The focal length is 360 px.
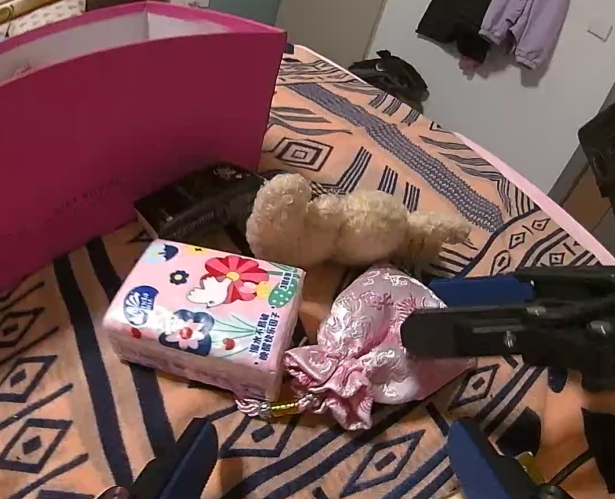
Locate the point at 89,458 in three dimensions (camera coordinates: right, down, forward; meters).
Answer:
(-0.088, 0.074, 0.102)

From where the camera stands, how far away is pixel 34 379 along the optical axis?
0.117m

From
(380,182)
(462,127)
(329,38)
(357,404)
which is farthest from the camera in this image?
(329,38)

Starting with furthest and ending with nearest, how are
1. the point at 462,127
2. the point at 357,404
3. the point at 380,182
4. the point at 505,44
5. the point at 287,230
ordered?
the point at 462,127 → the point at 505,44 → the point at 380,182 → the point at 287,230 → the point at 357,404

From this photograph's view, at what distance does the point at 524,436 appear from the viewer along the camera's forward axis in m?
0.140

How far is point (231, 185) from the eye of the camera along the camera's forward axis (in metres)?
0.188

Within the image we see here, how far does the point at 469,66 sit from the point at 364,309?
1605 mm

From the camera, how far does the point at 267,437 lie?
12.4 centimetres

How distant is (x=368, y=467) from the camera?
0.121m

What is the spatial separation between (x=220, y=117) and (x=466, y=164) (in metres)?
0.285

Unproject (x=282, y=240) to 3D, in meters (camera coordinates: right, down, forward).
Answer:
(-0.011, -0.004, 0.163)

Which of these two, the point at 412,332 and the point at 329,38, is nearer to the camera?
the point at 412,332

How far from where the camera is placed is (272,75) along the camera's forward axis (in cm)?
20.0

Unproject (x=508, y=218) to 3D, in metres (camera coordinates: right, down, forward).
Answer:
(0.189, -0.038, 0.304)

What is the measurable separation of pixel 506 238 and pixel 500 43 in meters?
1.282

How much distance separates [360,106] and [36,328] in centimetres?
40.4

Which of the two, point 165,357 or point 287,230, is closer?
point 165,357

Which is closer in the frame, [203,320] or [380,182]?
[203,320]

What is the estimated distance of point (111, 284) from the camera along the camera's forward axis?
0.163m

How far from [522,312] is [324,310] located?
100 mm

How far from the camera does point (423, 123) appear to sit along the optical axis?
419 millimetres

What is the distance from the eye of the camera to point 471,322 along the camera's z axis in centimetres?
11.0
